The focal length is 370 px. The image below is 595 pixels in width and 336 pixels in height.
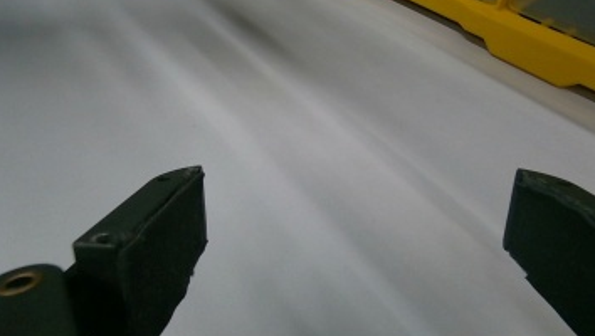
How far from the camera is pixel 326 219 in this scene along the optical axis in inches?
6.51

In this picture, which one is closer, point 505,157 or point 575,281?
point 575,281

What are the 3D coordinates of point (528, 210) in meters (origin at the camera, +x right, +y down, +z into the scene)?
(0.057, 0.011, 0.087)

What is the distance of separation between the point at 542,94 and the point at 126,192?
23.9 centimetres

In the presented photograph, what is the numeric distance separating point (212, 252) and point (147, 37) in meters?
0.191

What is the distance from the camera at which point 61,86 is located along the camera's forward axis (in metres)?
0.239

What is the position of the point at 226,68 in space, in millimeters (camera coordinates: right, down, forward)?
(-47, -66, 243)

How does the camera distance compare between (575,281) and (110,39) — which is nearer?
(575,281)

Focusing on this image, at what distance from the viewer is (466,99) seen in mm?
212

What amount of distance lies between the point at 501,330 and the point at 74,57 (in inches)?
11.68

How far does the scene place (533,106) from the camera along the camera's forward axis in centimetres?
20.5

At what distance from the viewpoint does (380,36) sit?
26.0cm

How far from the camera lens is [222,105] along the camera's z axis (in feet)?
0.719

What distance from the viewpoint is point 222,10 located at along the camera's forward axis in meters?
0.294

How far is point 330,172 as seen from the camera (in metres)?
0.183

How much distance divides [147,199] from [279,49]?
203mm

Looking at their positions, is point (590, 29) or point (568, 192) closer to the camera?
point (568, 192)

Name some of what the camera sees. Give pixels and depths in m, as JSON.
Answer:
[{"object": "yellow case", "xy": [568, 22], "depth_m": 0.205}]
